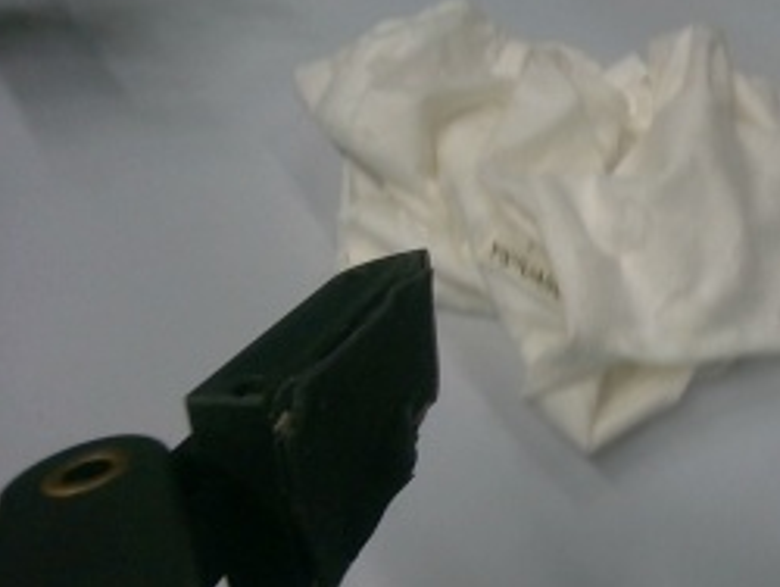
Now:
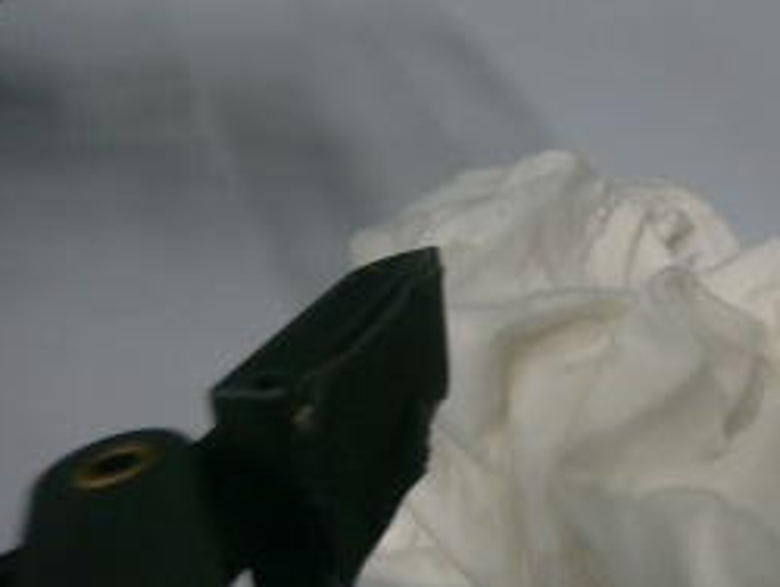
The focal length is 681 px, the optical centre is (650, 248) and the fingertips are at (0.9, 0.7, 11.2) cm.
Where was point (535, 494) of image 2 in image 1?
[464, 185]
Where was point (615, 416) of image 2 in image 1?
[518, 137]
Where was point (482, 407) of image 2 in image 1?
[417, 153]
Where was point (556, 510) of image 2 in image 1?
[483, 191]
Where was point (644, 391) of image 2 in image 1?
[538, 120]
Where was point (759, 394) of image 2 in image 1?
[627, 151]
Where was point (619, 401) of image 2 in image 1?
[520, 129]
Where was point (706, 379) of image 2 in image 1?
[583, 116]
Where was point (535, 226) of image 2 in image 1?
[443, 45]
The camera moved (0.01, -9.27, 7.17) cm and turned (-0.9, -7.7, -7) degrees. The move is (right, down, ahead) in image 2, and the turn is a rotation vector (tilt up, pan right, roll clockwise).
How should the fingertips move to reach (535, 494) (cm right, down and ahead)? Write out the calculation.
Match in image 1: (464, 185)
Lens distortion: small
With the camera's turn undone = (464, 185) rotated by (0.9, 7.7, 7) degrees = (568, 160)
Disparity in y = 160 − 494 = -334 px
Pixels from centre = 160 − 248 = -88 px
Depth = (focal length × move down − pixels from centre × move ahead) / disparity = (681 × (-9.27) − (-88) × 7.17) / (-334) = (-6312.87 − (-630.96)) / (-334) = -5681.91 / (-334) = 17.0 cm
Right of the camera = (x − centre x) × depth / focal length = (535 − 650) × 17.0 / 681 = -2.9 cm
Down from the camera = (y − centre y) × depth / focal length = (494 − 248) × 17.0 / 681 = 6.1 cm
From the fingertips = (right, down, depth) − fingertips = (-2.9, 6.1, 17.0) − (0.9, 0.7, 11.2) = (-3.8, 5.4, 5.8) cm
Between the fingers? no
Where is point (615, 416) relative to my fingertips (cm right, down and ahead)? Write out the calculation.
Match in image 1: (518, 137)
Lens distortion: small
With the camera's turn undone = (518, 137) rotated by (0.9, 7.7, 7) degrees = (626, 118)
Disparity in y = 118 − 416 = -298 px
Pixels from centre = 118 − 248 = -130 px
Depth = (focal length × move down − pixels from centre × move ahead) / disparity = (681 × (-9.27) − (-130) × 7.17) / (-298) = (-6312.87 − (-932.1)) / (-298) = -5380.77 / (-298) = 18.1 cm
Right of the camera = (x − centre x) × depth / focal length = (615 − 650) × 18.1 / 681 = -0.9 cm
Down from the camera = (y − centre y) × depth / focal length = (416 − 248) × 18.1 / 681 = 4.5 cm
From the fingertips = (right, down, depth) − fingertips = (-0.9, 4.5, 18.1) − (0.9, 0.7, 11.2) = (-1.8, 3.8, 6.9) cm
Between the fingers? no
